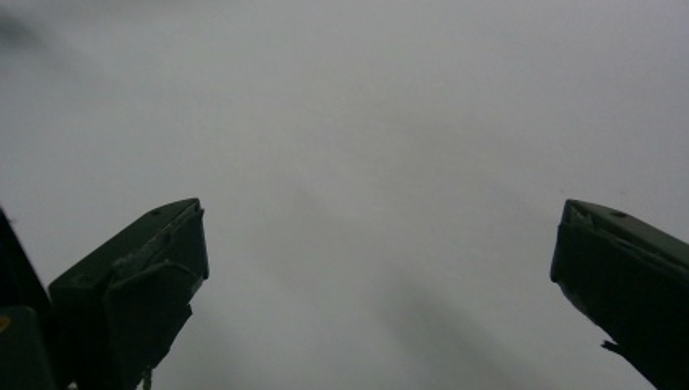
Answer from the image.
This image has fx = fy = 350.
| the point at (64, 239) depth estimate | 191 mm. |
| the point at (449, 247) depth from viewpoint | 162 mm. |
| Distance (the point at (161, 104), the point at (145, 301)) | 207 mm. |
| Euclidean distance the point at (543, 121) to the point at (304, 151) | 132 mm. |
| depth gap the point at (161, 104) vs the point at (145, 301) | 171 mm. |
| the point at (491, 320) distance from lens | 145 mm. |
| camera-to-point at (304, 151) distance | 201 mm. |
